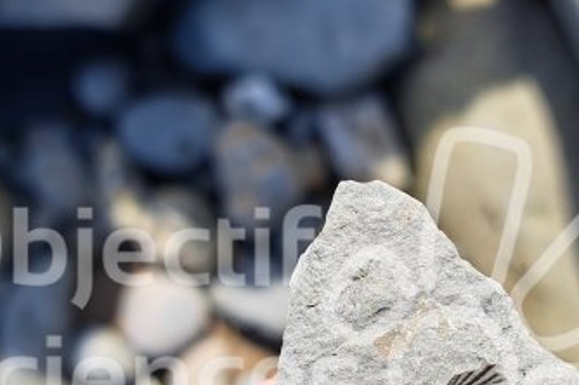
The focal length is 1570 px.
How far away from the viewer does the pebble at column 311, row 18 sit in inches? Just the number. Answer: 32.7
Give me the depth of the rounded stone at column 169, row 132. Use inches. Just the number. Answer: 33.4
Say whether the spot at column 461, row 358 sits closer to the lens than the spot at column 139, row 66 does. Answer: Yes
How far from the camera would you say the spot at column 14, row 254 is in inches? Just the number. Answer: 34.7
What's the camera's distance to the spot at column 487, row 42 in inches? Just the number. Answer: 32.5
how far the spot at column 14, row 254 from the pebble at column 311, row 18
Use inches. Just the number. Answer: 8.4
